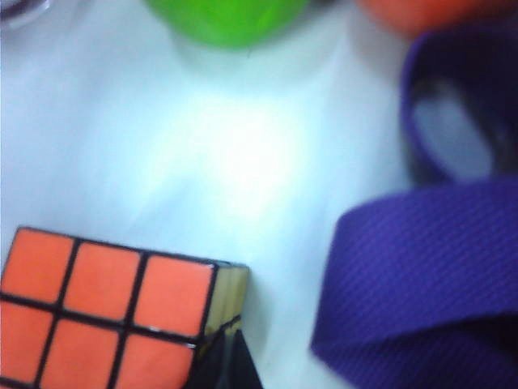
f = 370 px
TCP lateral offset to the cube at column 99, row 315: 0.03 meters left.
